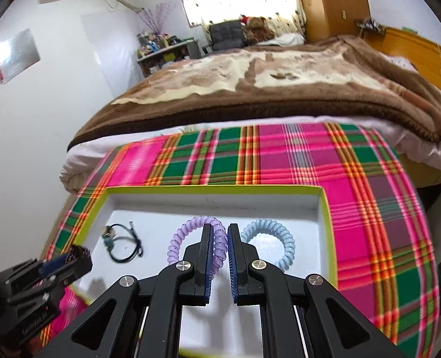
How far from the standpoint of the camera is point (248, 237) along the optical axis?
0.532 ft

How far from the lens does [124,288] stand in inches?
2.13

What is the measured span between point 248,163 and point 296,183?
71 millimetres

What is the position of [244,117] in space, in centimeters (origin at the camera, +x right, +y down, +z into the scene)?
(5.6, -14.4, 40.7)

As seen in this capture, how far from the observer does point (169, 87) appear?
2.546 ft

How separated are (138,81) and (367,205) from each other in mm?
2469

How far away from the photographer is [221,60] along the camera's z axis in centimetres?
109.8

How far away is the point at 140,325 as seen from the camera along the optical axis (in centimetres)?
5.0

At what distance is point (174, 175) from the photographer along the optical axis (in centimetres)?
26.1

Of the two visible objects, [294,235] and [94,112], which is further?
[94,112]

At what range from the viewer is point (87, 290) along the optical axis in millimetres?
150

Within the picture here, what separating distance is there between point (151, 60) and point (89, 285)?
2611 mm

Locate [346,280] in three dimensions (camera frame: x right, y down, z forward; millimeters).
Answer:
(110, 88, 113)

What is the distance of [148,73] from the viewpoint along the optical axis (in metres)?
2.011

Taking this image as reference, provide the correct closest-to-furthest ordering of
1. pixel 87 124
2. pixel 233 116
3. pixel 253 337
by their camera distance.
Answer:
1. pixel 253 337
2. pixel 233 116
3. pixel 87 124

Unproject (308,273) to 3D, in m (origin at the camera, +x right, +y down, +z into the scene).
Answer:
(0.076, 0.081, 0.130)

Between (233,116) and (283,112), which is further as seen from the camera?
(233,116)

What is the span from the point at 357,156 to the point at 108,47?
2.309 m

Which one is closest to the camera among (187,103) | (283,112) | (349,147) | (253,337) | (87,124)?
(253,337)

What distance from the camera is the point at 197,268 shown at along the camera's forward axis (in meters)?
0.073

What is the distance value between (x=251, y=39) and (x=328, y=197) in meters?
2.309

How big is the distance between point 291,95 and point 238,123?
0.509 ft

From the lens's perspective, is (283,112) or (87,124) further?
(87,124)
